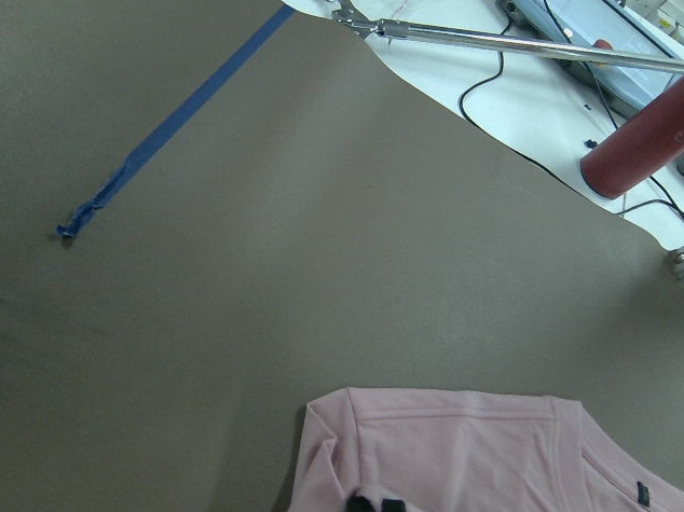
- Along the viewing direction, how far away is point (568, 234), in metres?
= 0.383
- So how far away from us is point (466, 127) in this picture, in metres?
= 0.399
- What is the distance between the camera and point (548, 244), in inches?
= 14.6
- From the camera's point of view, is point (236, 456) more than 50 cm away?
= no
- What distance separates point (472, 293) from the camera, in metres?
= 0.322
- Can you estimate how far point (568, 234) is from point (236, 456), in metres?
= 0.290
